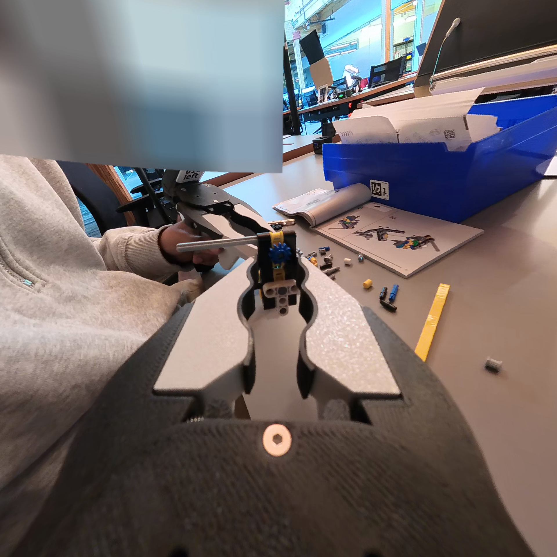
Q1. Please compare pixel (349, 105) and pixel (25, 547) and say which is nearer to the camera.
A1. pixel (25, 547)

Q2. Please compute the straight-line distance between pixel (349, 105) and pixel (429, 474).
A2. 2936 mm

Q3. Distance from pixel (57, 235) to pixel (350, 68)?
A3. 5959 mm

